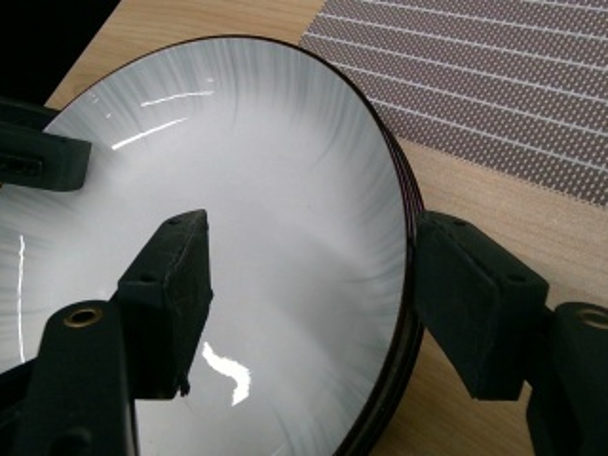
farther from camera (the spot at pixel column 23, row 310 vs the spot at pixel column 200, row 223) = the spot at pixel column 23, row 310
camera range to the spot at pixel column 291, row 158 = 16.1 cm
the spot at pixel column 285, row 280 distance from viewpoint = 15.6 cm
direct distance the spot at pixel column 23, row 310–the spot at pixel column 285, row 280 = 11.6 cm
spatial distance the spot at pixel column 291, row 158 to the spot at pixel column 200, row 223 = 7.2 cm
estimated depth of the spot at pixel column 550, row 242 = 14.2 cm
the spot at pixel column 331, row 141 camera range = 14.7 cm
